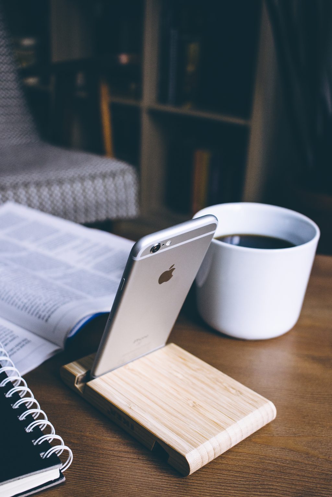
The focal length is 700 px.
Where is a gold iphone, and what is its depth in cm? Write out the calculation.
Position in the image: (153, 292)
Opposite edges: (95, 377), (208, 215)
Span in the image = √((208 - 95)² + (377 - 215)²) = 198 px
Real span ≈ 12.0 cm
Distance = focal length × real span / span in the image = 700 × 12.0 / 198 = 42.4 cm
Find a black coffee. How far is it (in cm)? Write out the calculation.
Position in the image: (255, 241)
Opposite edges: (215, 238), (294, 244)
Span in the image = √((294 - 215)² + (244 - 238)²) = 79 px
Real span ≈ 5.9 cm
Distance = focal length × real span / span in the image = 700 × 5.9 / 79 = 52.3 cm
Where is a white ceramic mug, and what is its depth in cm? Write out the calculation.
Position in the image: (255, 271)
Opposite edges: (235, 336), (276, 206)
Span in the image = √((276 - 235)² + (336 - 206)²) = 136 px
Real span ≈ 9.5 cm
Distance = focal length × real span / span in the image = 700 × 9.5 / 136 = 48.9 cm
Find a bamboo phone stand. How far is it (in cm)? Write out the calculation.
Position in the image: (174, 404)
Opposite edges: (61, 373), (261, 427)
Span in the image = √((261 - 61)² + (427 - 373)²) = 207 px
Real span ≈ 12.4 cm
Distance = focal length × real span / span in the image = 700 × 12.4 / 207 = 41.9 cm
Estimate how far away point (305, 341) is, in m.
0.509
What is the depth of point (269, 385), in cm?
45.7
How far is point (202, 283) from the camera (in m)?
0.496
